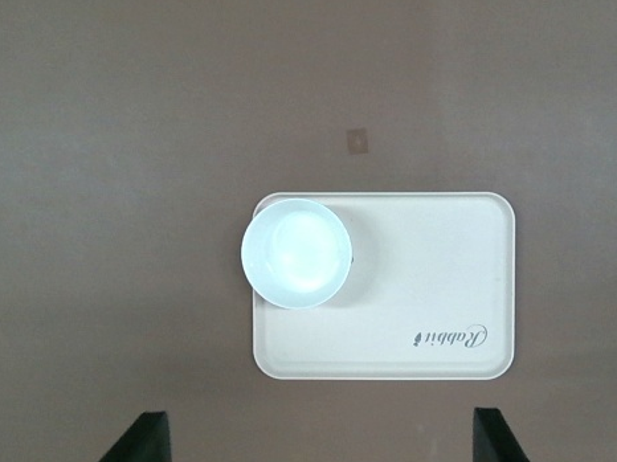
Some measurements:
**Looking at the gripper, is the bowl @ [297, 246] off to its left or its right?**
left

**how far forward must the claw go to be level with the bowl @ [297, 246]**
~0.427 metres

